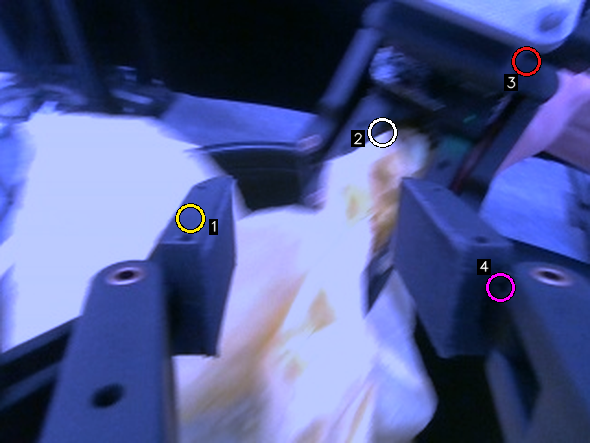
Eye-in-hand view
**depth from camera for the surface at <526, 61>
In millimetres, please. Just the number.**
136

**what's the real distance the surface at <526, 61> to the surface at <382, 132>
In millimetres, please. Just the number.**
53

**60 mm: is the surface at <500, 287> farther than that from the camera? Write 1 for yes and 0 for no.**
1

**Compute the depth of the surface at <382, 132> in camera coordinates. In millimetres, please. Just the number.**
158

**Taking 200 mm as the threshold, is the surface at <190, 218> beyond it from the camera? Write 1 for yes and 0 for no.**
0

